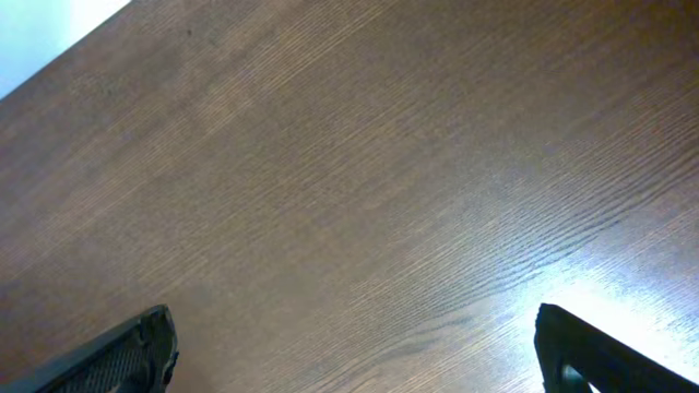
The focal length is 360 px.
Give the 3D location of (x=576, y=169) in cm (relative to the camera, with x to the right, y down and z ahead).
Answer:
(20.2, -2.2, 30.9)

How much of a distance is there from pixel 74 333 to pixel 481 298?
392 mm

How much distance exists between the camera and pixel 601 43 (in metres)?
0.304

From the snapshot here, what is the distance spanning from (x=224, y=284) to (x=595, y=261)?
33.8 cm

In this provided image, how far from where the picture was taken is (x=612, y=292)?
1.020 ft

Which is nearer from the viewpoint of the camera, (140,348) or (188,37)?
(140,348)

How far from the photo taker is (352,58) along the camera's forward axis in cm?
31.9

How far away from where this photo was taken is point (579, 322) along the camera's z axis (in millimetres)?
75

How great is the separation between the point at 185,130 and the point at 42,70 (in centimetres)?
15.4

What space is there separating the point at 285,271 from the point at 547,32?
1.038ft

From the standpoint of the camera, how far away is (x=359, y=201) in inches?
12.71

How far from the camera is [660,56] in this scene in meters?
0.301

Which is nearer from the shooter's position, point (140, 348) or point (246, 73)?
point (140, 348)

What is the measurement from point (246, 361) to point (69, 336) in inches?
7.06

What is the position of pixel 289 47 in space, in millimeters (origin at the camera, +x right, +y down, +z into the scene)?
(-51, -135, 322)

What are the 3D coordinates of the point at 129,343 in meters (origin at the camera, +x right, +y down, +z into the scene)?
(-0.049, 0.034, 0.080)

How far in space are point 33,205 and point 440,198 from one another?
39.2 cm

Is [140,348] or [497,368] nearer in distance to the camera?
[140,348]

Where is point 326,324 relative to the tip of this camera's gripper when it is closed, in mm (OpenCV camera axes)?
(-19, 86, 234)

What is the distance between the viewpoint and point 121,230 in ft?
1.110

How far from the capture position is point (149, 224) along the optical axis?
336 mm

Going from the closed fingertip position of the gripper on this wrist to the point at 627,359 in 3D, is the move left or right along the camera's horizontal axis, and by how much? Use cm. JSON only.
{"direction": "right", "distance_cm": 4.9}

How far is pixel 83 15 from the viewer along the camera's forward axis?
318mm

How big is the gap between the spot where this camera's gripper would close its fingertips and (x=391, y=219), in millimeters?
231

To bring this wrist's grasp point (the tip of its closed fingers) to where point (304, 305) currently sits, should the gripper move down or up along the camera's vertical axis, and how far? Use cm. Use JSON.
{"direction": "down", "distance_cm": 6.8}
